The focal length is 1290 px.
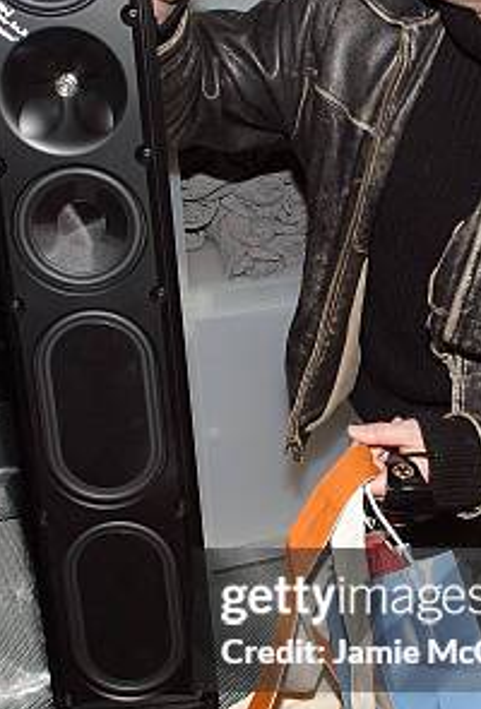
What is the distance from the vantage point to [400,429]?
1251 mm

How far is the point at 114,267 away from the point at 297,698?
1.58 ft

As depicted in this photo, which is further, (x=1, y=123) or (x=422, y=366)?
(x=422, y=366)

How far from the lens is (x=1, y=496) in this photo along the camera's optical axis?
7.91 ft

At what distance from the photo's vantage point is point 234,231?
7.06 ft

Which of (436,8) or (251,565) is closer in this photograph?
(436,8)

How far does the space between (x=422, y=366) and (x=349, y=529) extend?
42 cm

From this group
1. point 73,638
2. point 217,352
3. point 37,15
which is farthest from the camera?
point 217,352

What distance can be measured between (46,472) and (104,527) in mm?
82

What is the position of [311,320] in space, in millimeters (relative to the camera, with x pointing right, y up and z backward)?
(87, 41, -1575)

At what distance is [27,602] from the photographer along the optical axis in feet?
6.98

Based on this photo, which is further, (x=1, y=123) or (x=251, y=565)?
(x=251, y=565)

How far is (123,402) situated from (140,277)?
0.41 feet

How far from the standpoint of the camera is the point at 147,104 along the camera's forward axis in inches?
45.3

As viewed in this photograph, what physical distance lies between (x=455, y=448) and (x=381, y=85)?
17.9 inches

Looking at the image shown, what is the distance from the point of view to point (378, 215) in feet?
4.93

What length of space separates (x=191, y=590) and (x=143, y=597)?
1.9 inches

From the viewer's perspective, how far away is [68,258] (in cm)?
120

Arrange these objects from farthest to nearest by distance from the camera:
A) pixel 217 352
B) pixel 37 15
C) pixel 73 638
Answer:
1. pixel 217 352
2. pixel 73 638
3. pixel 37 15

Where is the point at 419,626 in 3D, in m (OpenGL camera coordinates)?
(0.16, -0.25, -1.17)

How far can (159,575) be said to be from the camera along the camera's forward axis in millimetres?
1303

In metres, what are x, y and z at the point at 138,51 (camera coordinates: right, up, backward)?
(-0.09, 0.26, -1.13)

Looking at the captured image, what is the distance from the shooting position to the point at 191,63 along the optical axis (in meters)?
1.49
